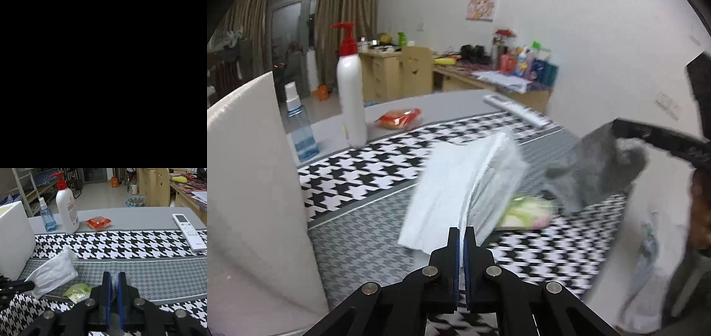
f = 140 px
1. Depth to the houndstooth cloth seen at (135, 245), please.
Roughly 35.9 centimetres.
2. Estimate how far from the lens the spot at pixel (31, 218) is.
Somewhere near 59.7 centimetres.
3. In terms of distance from the camera, by what margin does the red snack packet seen at (99, 222) exceed the white remote seen at (188, 232)?
My estimate is 8.0 centimetres.
4. Camera-to-spot at pixel (179, 185) range?
Looks like 74.3 centimetres.
5. In the actual world, the houndstooth cloth seen at (135, 245) is how far from the blue spray bottle seen at (47, 216)?
Straight line: 31.7 centimetres.
6. In three-dimensional space, how far apart are the green-and-yellow packet seen at (78, 291) and the white foam box seen at (1, 236)?
Approximately 22.9 centimetres.
